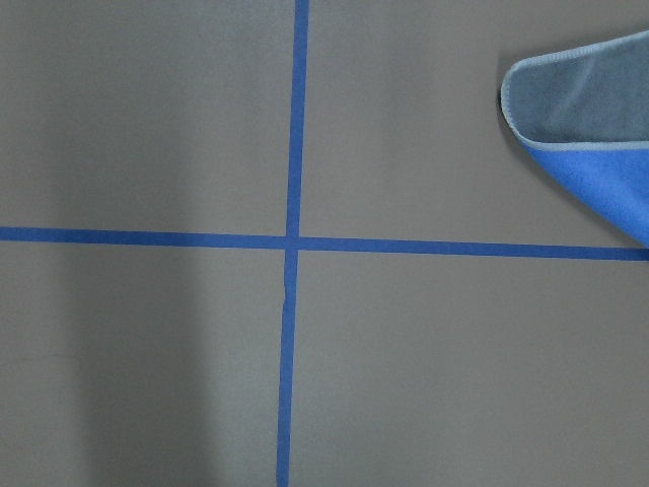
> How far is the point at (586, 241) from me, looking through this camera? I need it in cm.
Roughly 38.0 cm
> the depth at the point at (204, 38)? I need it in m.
Roughly 0.335 m
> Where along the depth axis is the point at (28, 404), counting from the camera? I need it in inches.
Roughly 13.7 in
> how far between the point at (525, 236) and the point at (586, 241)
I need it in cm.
Roughly 5.3 cm
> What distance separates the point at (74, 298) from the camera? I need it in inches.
Roughly 13.5 in
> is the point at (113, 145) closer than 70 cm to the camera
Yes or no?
Yes
